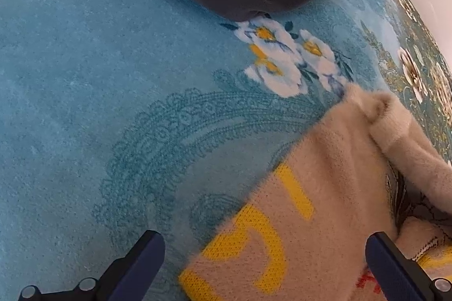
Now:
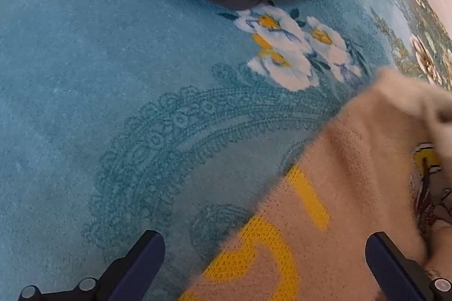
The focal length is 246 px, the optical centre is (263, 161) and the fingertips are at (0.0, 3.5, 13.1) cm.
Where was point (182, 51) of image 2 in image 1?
[187, 56]
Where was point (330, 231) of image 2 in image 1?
[314, 221]
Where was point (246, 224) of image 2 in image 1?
[240, 211]
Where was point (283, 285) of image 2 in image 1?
[272, 265]
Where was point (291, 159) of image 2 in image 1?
[279, 157]
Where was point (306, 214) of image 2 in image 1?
[293, 205]
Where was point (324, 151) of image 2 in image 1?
[309, 151]
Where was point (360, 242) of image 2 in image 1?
[342, 233]
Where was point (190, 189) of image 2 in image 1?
[191, 179]
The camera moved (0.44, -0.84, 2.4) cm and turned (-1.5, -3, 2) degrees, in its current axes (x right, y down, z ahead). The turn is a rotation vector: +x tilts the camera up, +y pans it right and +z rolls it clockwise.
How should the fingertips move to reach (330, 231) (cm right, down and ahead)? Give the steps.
In image 1: (314, 221)
Lens distortion: too large to triangulate
Depth ≈ 18.7 cm
Right of the camera ≈ 5.4 cm
Down from the camera ≈ 5.7 cm
From the fingertips = (right, down, depth) - fingertips = (5.4, 5.7, 18.7) - (0.0, 3.5, 13.1) = (5.4, 2.2, 5.6) cm
Is that point where the fingertips would close? no
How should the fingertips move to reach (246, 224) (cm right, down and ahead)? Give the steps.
In image 1: (240, 211)
Lens distortion: small
Corrected for the turn = (240, 211) rotated by (1.5, 3, -2) degrees = (255, 205)
Shift in y = 205 - 224 = -19 px
Pixels from centre = 205 - 161 = 44 px
Depth = (focal length * move down - pixels from centre * move ahead) / shift = (246 * (-0.84) - 44 * 2.4) / (-19) = (-206.64 - 105.6) / (-19) = -312.24 / (-19) = 16.4 cm
Right of the camera ≈ -1.1 cm
Down from the camera ≈ 4.4 cm
From the fingertips = (right, down, depth) - fingertips = (-1.1, 4.4, 16.4) - (0.0, 3.5, 13.1) = (-1.1, 0.9, 3.3) cm
Is that point where the fingertips would close? no
